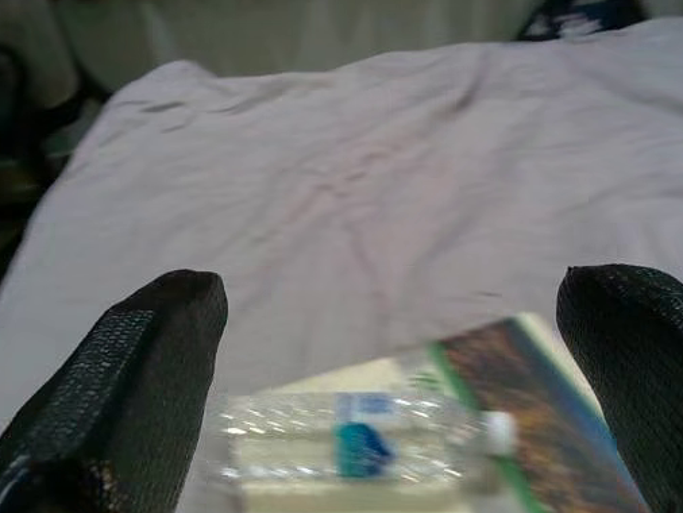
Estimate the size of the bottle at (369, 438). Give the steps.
Real size ≈ 20.6 cm
Edge pixels: (228, 438), (514, 438)
Size in the image = 514 - 228 = 286 px
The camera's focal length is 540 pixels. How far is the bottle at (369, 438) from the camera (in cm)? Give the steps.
Depth = focal length × real size / size in the image = 540 × 20.6 / 286 = 38.9 cm
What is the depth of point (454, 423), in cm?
39.5
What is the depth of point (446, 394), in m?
0.424
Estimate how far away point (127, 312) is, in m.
0.077
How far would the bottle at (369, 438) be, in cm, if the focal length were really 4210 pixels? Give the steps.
Depth = focal length × real size / size in the image = 4210 × 20.6 / 286 = 303.2 cm
